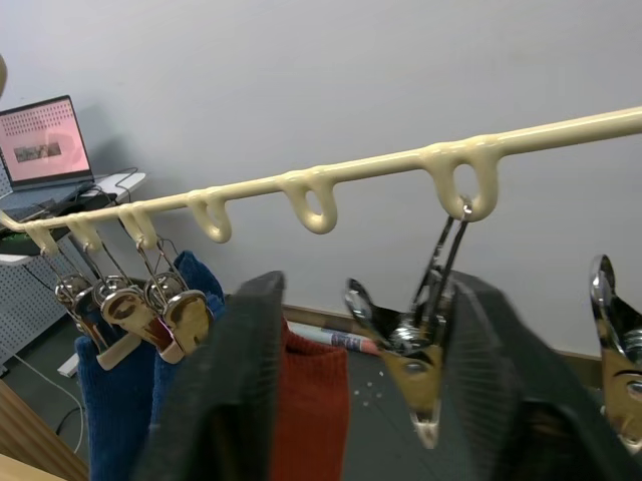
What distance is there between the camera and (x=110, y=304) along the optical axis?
0.473 feet

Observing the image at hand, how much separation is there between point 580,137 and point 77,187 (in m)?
1.168

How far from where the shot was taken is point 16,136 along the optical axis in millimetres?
1070

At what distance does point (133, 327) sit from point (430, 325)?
11.3cm

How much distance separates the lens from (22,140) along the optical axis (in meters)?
1.068

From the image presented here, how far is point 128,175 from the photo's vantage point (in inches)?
42.95

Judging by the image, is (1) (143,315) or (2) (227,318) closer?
(2) (227,318)

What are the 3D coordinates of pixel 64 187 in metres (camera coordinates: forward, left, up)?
(1.043, 0.687, 0.138)

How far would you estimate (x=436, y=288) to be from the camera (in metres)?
0.091

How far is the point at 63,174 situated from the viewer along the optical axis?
1074 millimetres

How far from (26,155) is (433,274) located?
4.340 ft

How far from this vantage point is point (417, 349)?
9.4 centimetres

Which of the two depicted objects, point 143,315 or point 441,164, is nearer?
point 441,164

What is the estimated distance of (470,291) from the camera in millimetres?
83

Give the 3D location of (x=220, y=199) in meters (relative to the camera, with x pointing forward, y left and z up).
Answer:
(0.131, 0.034, 0.013)

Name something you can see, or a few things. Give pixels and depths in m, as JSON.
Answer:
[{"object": "clip", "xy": [415, 365], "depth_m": 0.098}]

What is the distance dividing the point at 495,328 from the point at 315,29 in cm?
81.7
